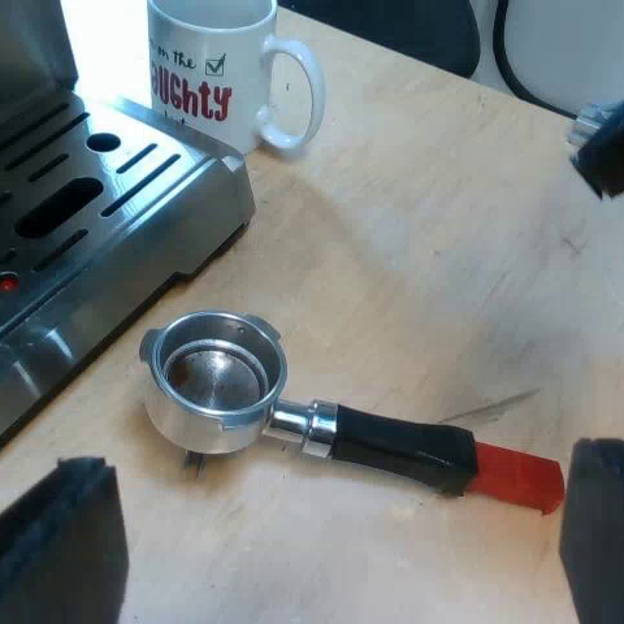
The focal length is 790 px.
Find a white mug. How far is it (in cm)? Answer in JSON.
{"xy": [213, 48], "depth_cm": 47.6}
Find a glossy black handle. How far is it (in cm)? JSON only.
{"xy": [430, 454], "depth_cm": 36.5}
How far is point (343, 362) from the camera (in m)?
0.43
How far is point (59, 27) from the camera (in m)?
0.46
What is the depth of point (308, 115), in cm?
59.1
